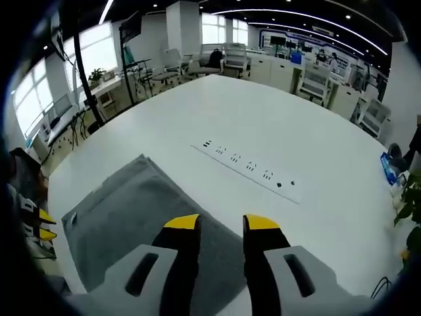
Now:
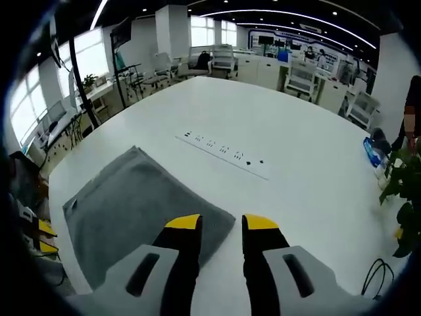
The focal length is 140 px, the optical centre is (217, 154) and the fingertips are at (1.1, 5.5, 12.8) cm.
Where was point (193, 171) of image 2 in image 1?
[214, 192]
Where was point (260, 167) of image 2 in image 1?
[290, 189]
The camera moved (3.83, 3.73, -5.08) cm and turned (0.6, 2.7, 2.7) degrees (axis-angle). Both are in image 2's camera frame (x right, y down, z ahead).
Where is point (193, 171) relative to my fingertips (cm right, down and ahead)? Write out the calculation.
Match in image 1: (214, 192)
Lens distortion: small
With the camera's turn undone = (214, 192) rotated by (-0.6, -2.7, -2.7) degrees = (209, 194)
Disparity in y = 194 - 171 = 23 px
Pixels from centre = 194 - 154 = 40 px
Depth = (focal length * move down - pixels from centre * move ahead) / disparity = (140 * 3.73 - 40 * (-5.08)) / 23 = (522.2 - (-203.2)) / 23 = 725.4 / 23 = 31.5 cm
Right of the camera = (x - centre x) * depth / focal length = (193 - 217) * 31.5 / 140 = -5.4 cm
Down from the camera = (y - centre y) * depth / focal length = (171 - 154) * 31.5 / 140 = 3.8 cm
From the fingertips = (right, down, depth) - fingertips = (-5.4, 3.8, 31.5) - (1.1, 5.5, 12.8) = (-6.5, -1.7, 18.7) cm
Between the fingers? no
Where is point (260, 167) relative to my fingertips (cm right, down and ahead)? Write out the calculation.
Match in image 1: (290, 189)
Lens distortion: too large to triangulate
Depth ≈ 31.6 cm
Right of the camera ≈ 10.1 cm
Down from the camera ≈ 3.0 cm
From the fingertips = (right, down, depth) - fingertips = (10.1, 3.0, 31.6) - (1.1, 5.5, 12.8) = (9.0, -2.5, 18.8) cm
Between the fingers? no
